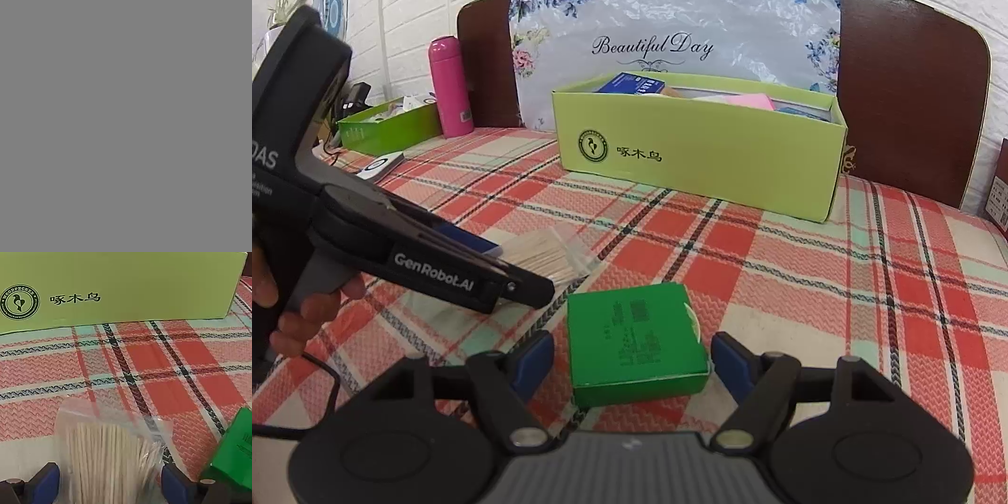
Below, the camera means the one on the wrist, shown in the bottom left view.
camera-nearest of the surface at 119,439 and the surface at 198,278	The surface at 119,439
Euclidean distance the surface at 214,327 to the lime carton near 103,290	133 millimeters
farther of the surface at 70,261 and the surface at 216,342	The surface at 216,342
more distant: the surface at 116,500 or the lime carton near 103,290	The lime carton near 103,290
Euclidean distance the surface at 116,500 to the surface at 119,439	37 millimeters
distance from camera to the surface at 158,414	201 millimeters
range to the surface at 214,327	305 millimeters
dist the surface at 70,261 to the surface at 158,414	143 millimeters
